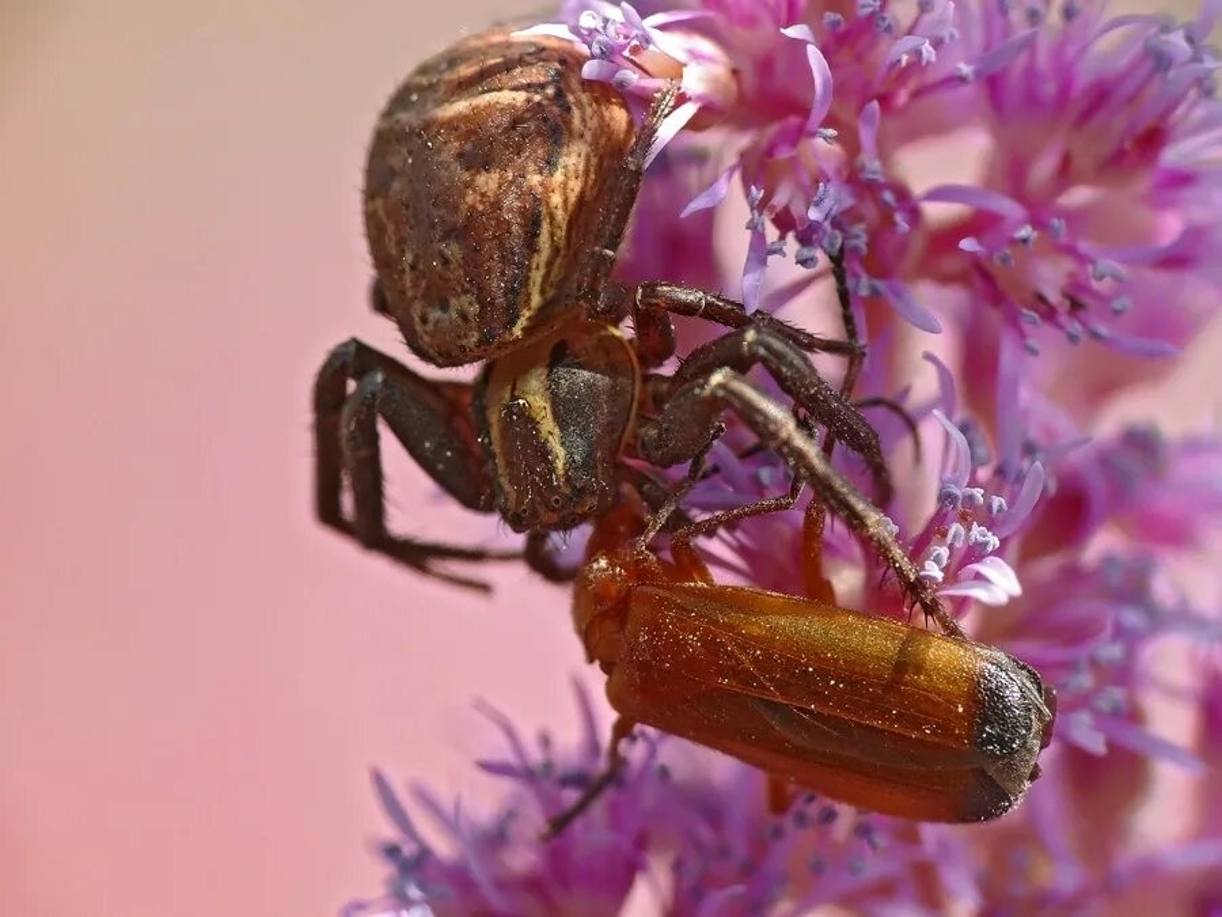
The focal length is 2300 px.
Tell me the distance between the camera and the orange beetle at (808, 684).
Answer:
About 3.9 centimetres.
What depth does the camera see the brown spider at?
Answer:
The depth is 4.2 centimetres.
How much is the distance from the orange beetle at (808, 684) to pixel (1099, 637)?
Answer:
Around 0.9 centimetres, point to point.
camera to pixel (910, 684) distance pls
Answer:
It's about 3.8 centimetres away.
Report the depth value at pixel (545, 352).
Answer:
About 4.3 centimetres from the camera.
